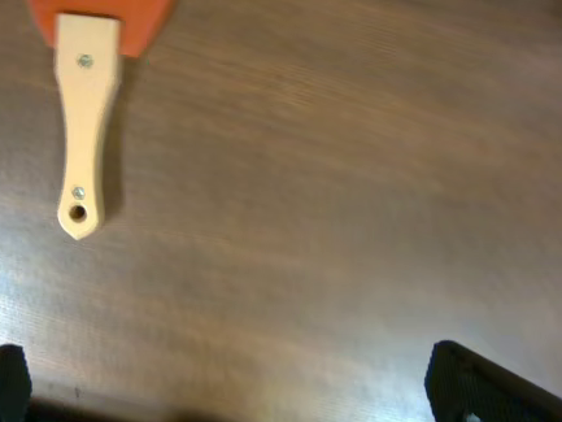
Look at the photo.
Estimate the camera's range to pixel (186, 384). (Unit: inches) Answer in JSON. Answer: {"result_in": 11.2}
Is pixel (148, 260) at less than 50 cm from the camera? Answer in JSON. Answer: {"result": true}
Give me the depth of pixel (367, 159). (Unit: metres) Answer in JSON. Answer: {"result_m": 0.270}
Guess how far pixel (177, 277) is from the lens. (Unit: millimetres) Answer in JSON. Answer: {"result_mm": 271}
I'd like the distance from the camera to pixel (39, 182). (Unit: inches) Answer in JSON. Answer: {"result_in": 9.9}
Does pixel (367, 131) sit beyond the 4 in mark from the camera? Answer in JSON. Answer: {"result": true}
